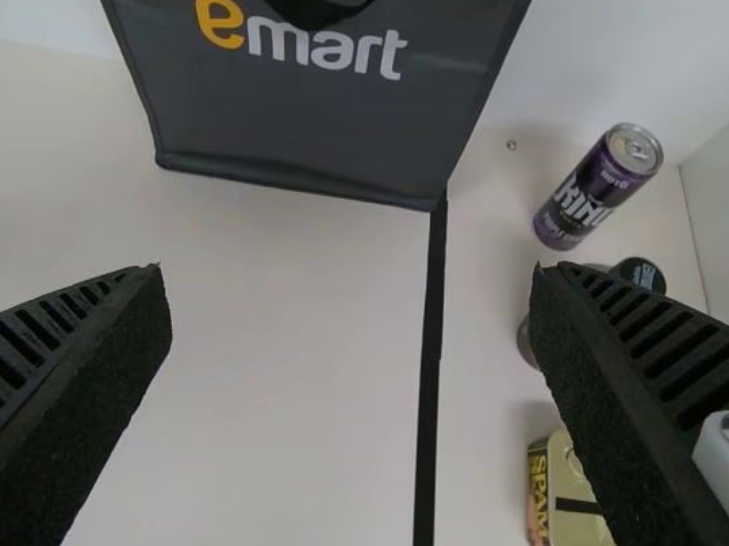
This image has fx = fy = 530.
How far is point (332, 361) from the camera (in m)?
0.483
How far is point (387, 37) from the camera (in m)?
0.369
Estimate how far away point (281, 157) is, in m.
0.516
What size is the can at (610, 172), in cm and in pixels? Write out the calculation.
Physical size ≈ 15.6 cm
Edges: (542, 241), (650, 133)
Apparent size = √((650 - 542)² + (241 - 133)²) = 153 px
